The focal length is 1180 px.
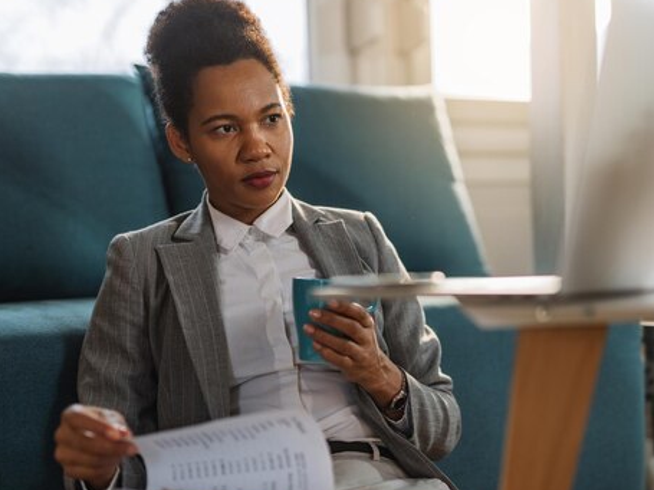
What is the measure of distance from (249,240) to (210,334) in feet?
0.47

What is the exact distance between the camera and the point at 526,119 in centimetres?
324

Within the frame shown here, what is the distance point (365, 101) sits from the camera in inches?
96.3

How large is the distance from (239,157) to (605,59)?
2.09 ft

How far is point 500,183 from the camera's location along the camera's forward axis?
3.17 meters

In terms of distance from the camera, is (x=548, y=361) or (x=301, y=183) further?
(x=301, y=183)

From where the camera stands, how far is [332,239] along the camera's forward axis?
150cm

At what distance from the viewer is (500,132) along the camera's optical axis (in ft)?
10.4

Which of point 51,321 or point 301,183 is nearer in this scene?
point 51,321

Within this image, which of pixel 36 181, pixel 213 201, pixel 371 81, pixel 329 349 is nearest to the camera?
pixel 329 349

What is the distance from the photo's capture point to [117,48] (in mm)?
2811

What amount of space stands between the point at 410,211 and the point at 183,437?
50.3 inches

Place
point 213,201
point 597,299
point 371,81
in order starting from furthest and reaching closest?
1. point 371,81
2. point 213,201
3. point 597,299

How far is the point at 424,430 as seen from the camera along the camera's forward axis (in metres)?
1.40

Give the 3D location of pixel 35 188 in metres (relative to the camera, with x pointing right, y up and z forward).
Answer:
(-0.49, 0.09, 2.02)

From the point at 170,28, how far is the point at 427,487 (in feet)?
2.16

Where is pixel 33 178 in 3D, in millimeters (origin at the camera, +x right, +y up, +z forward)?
(-496, 112, 2029)

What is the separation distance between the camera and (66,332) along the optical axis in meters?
1.64

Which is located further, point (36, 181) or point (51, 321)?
point (36, 181)

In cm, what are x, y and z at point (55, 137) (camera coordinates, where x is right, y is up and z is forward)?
(-47, 19, 208)

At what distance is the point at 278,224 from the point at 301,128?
845 millimetres

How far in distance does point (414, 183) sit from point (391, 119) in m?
0.16

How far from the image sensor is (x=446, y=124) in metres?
2.56
